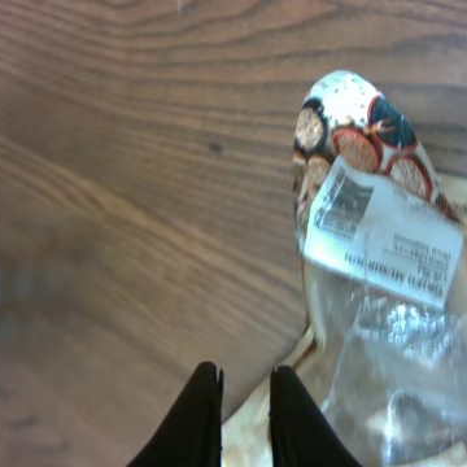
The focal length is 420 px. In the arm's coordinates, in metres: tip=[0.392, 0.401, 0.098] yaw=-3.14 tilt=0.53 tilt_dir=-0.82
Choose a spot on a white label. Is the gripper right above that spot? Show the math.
White label: at (383, 239)
Spot straight below the gripper: (335, 307)
Error right in the picture ~ 0.021 m
Error up in the picture ~ 0.031 m
Picture right, in the arm's axes = (cos(yaw), sin(yaw)) = (cos(-3.14), sin(-3.14)) = (-1.000, -0.002)
Picture up, in the arm's axes = (-sin(yaw), cos(yaw)) = (0.002, -1.000)
Move = error right * picture right + error up * picture up = 0.021 * (-1.000, -0.002) + 0.031 * (0.002, -1.000) = (-0.021, -0.031) m
Goal = tip + move = (0.392, 0.401) + (-0.021, -0.031) = (0.371, 0.370) m
Length of the move = sqrt((-0.021)**2 + (-0.031)**2) = 0.037 m
Lined up (within 0.02 m)? 0.037 >= 0.02, so no
